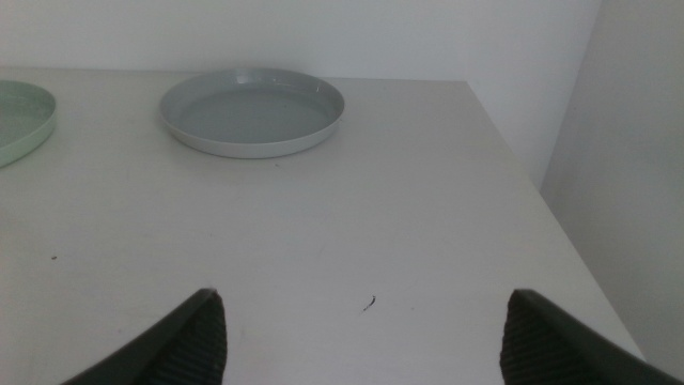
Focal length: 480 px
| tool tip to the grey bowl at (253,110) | 0.440 m |
